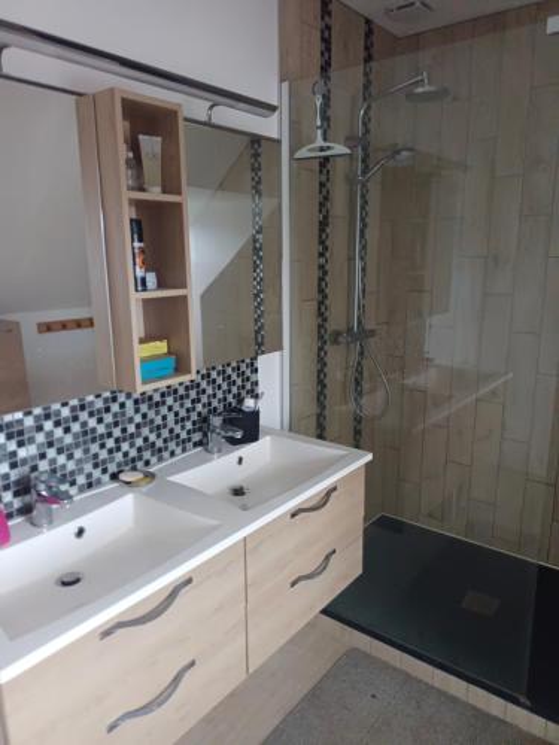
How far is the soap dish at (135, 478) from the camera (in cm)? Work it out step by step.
Edges: (115, 478), (155, 478)
Real size ≈ 11.8 cm
Apparent size = 155 − 115 = 40 px
Focal length ≈ 530 px
Depth = focal length × real size ÷ apparent size = 530 × 11.8 ÷ 40 = 156.3 cm
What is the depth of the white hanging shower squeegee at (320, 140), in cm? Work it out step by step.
Edges: (320, 80), (320, 159)
Real size ≈ 31.8 cm
Apparent size = 159 − 80 = 79 px
Depth = focal length × real size ÷ apparent size = 530 × 31.8 ÷ 79 = 213.3 cm
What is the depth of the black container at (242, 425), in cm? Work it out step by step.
Edges: (241, 408), (241, 445)
Real size ≈ 13.2 cm
Apparent size = 445 − 408 = 37 px
Depth = focal length × real size ÷ apparent size = 530 × 13.2 ÷ 37 = 189.1 cm
